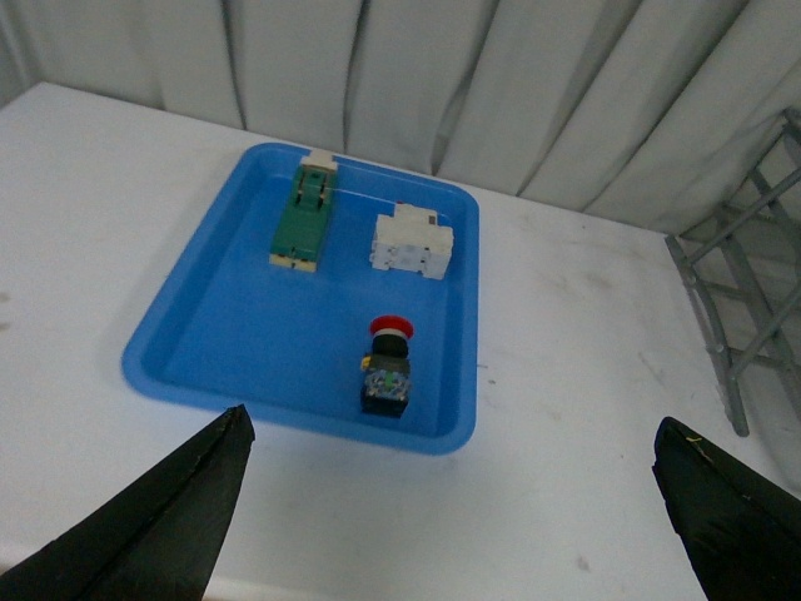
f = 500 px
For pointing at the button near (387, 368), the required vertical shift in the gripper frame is down.
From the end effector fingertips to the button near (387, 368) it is 28.5 cm.
